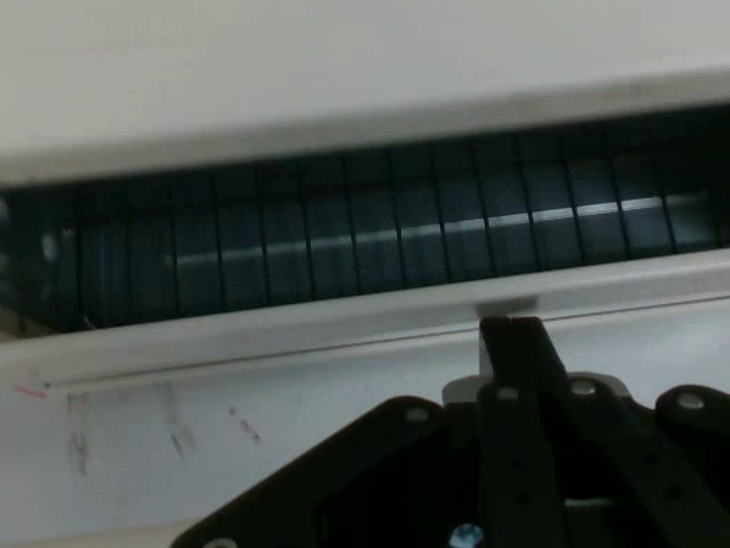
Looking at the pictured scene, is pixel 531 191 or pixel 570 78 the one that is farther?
pixel 531 191

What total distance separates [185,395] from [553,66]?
33.3 centimetres

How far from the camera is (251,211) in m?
0.49

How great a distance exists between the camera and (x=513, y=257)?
1.558 feet

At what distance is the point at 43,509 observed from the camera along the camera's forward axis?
45.8 centimetres

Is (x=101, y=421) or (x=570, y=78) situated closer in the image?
(x=570, y=78)

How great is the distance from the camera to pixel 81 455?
1.528 ft

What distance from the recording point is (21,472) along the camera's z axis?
46.8 centimetres

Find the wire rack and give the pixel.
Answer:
(387,233)

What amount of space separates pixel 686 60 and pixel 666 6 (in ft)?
0.05

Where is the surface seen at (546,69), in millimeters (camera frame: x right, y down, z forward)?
(42, -47, 193)

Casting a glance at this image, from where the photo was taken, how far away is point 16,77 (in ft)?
0.64

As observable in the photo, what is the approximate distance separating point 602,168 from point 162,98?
13.62 inches

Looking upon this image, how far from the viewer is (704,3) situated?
196 millimetres

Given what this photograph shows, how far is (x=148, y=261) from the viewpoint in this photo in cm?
47.7

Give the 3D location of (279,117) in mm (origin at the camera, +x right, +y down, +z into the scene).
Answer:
(-19, -35, 191)
